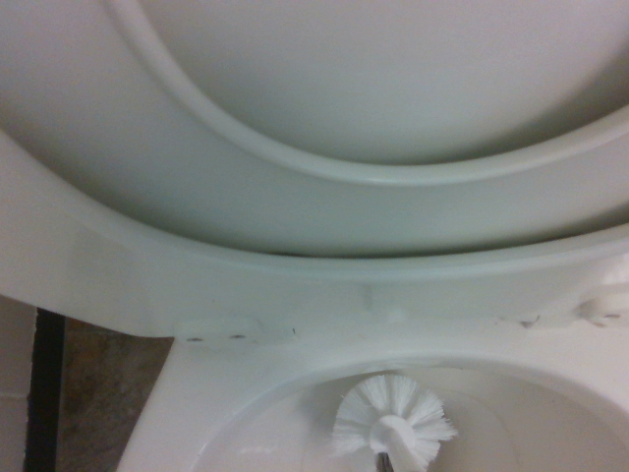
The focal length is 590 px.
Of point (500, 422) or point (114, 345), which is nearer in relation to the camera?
point (500, 422)

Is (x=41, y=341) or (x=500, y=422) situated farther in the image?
(x=41, y=341)

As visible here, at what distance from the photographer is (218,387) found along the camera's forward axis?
1.026 feet

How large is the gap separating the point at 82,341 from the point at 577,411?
0.527 metres

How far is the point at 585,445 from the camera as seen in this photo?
0.373 metres

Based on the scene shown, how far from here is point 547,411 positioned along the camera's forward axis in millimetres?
400

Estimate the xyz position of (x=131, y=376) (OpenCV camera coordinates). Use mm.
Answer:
(-206, 163, 667)

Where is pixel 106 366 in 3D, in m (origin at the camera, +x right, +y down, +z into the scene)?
(-0.234, 0.153, 0.671)

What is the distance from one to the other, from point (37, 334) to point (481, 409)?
1.512 ft

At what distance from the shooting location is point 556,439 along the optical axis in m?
0.399

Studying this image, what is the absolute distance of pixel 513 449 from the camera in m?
0.445

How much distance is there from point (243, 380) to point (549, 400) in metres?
0.209

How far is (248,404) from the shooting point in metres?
0.314

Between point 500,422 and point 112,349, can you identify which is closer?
point 500,422

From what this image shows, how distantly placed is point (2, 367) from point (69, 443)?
0.124 meters

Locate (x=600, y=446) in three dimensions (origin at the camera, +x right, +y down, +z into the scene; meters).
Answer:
(0.169, 0.129, 0.358)

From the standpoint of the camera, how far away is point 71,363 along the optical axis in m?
0.673

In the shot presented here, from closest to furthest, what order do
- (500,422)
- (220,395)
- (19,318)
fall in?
(220,395), (500,422), (19,318)

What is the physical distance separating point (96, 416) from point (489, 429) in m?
0.424

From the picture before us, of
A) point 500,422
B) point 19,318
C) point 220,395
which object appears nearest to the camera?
point 220,395

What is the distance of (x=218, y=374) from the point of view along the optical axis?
0.314m

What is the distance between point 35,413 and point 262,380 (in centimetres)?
42.1

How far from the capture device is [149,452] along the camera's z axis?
299mm
